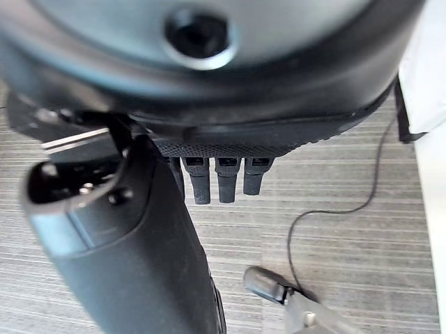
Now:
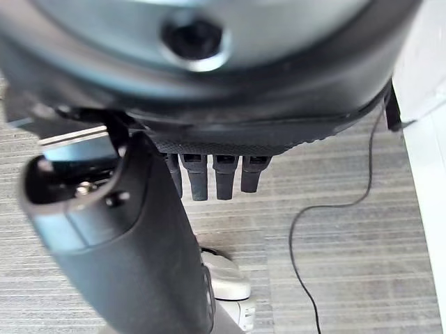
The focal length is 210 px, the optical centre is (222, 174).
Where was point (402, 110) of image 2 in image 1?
[412, 121]
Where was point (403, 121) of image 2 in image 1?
[412, 132]
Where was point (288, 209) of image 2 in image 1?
[288, 210]
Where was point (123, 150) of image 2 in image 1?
on the gripper
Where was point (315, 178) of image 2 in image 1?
[318, 182]
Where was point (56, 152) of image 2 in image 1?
moved
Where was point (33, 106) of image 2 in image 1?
moved
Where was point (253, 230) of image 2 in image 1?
[252, 226]
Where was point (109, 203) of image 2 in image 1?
on the gripper
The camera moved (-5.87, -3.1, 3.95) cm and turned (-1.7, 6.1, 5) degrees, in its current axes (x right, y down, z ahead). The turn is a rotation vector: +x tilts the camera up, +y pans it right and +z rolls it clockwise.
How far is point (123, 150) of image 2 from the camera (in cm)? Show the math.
In image 1: it moves with the camera, so can't triangulate
Estimated depth ≈ 5.8 cm
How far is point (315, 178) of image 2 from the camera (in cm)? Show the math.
In image 1: (318, 182)
Lens distortion: small
With the camera's turn undone = (318, 182) rotated by (1.7, -6.1, -5) degrees = (292, 168)
Shift in x = 292 - 315 = -23 px
Pixels from centre = 292 - 222 = 70 px
Depth = (focal length * move right - pixels from centre * move ahead) / shift = (210 * (-5.87) - 70 * 3.95) / (-23) = (-1232.7 - 276.5) / (-23) = -1509.2 / (-23) = 65.6 cm
